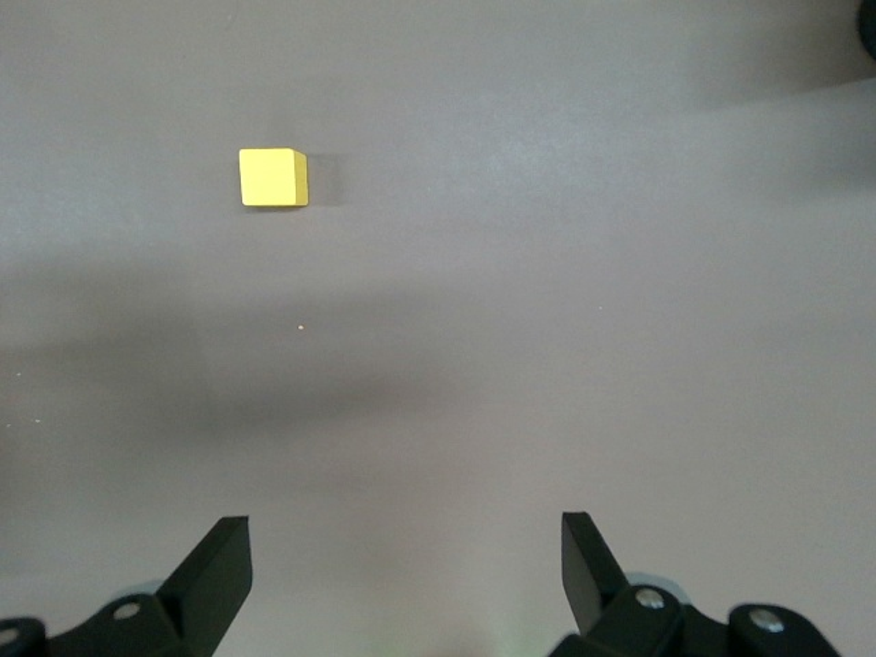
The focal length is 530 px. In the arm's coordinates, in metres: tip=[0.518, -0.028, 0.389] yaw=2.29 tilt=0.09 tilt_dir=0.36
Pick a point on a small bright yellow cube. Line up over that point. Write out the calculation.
Small bright yellow cube: pixel (271, 171)
Where the gripper would land: (438, 314)
Offset right in the picture: about -0.146 m
Offset up in the picture: about 0.140 m
Picture right, in the arm's axes = (cos(yaw), sin(yaw)) = (cos(2.29), sin(2.29)) = (-0.659, 0.752)
Picture up, in the arm's axes = (-sin(yaw), cos(yaw)) = (-0.752, -0.659)
Move = offset right * picture right + offset up * picture up = -0.146 * (-0.659, 0.752) + 0.140 * (-0.752, -0.659) = (-0.009, -0.202) m
New position = tip + move = (0.518, -0.028) + (-0.009, -0.202) = (0.509, -0.230) m
Distance to move = sqrt((-0.009)^2 + (-0.202)^2) = 0.202 m
Lined up already (within 0.02 m)? 0.202 >= 0.02, so no
